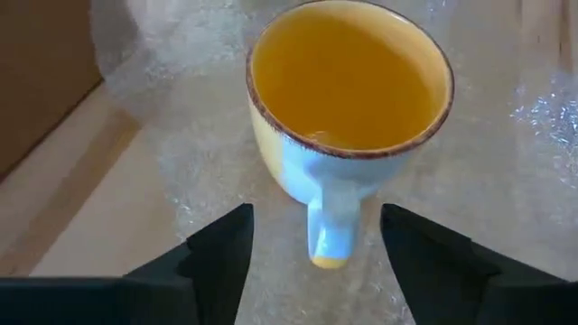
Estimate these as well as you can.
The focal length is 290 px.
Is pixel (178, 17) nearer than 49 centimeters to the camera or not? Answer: Yes
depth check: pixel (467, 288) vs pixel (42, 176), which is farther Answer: pixel (42, 176)
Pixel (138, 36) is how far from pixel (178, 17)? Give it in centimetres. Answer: 4.5
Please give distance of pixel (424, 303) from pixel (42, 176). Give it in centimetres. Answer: 25.4
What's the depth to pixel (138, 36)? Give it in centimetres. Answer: 27.6
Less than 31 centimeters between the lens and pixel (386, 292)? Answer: Yes
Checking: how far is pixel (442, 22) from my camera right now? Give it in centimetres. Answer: 31.0
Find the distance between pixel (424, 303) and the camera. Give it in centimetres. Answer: 7.8
